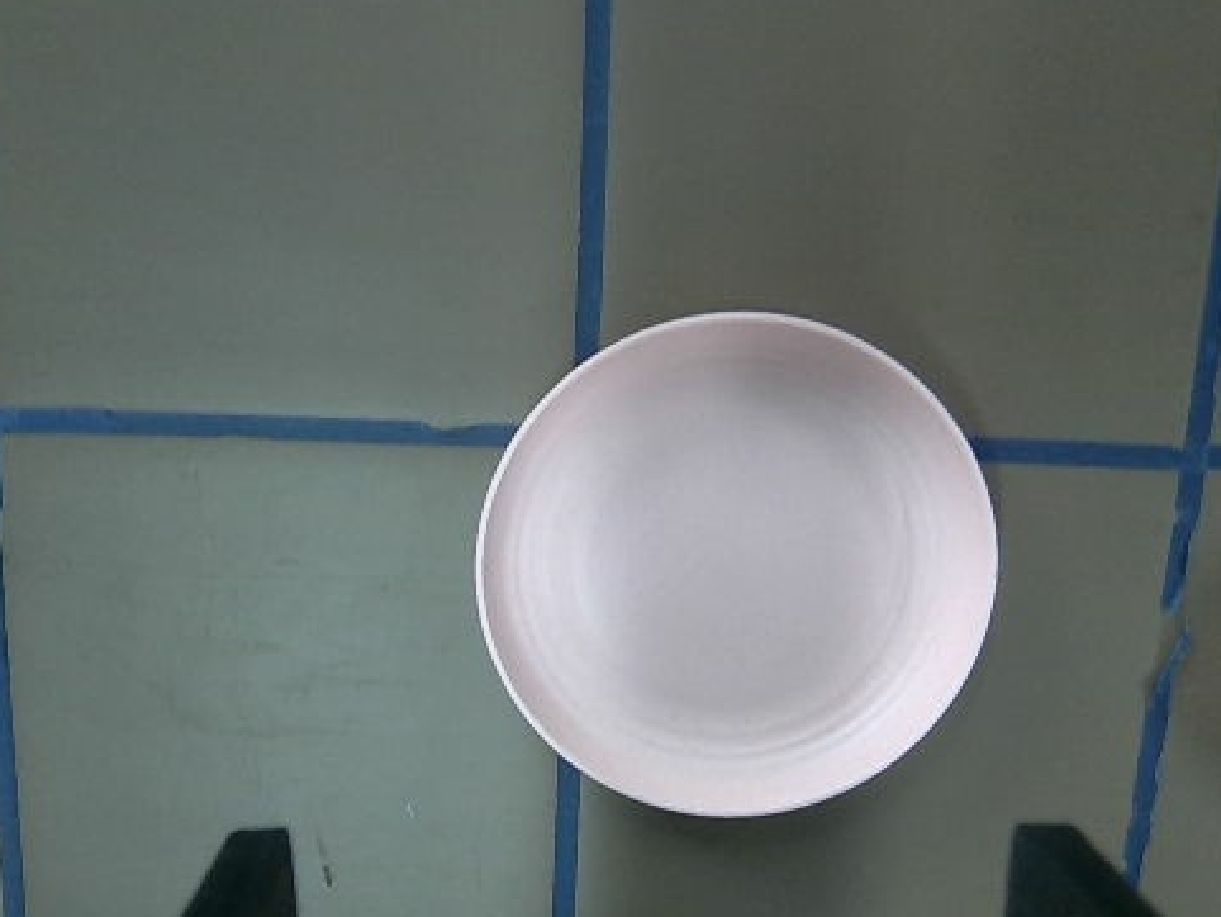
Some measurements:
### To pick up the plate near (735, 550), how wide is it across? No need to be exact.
20 cm.

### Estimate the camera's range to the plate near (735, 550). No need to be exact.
47 cm.

